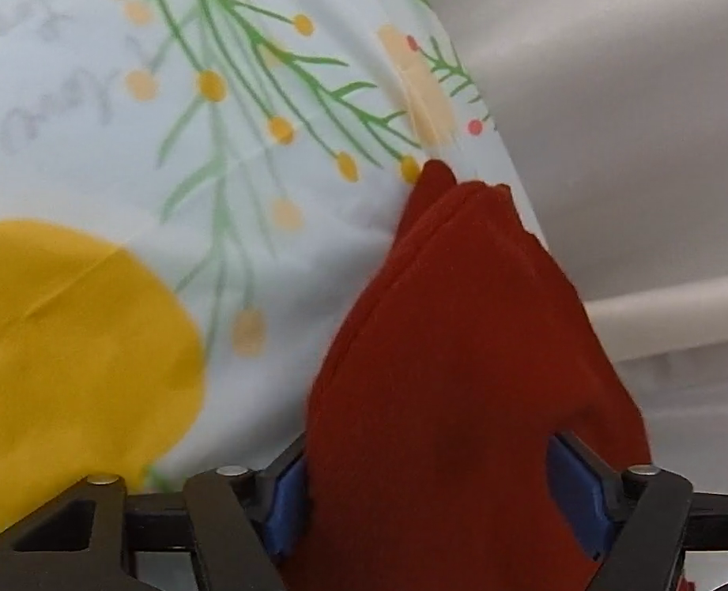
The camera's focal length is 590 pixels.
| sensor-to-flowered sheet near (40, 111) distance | 12.5 centimeters |
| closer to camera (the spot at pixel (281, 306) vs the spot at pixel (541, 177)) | the spot at pixel (281, 306) |
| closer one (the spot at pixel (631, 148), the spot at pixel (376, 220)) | the spot at pixel (376, 220) |
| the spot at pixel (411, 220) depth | 23.1 centimeters |
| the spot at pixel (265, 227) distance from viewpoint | 17.8 centimeters |
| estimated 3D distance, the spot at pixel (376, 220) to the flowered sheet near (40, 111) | 13.0 centimeters |
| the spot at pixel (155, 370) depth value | 13.5 centimeters |
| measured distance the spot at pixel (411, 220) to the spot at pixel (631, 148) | 18.4 centimeters |
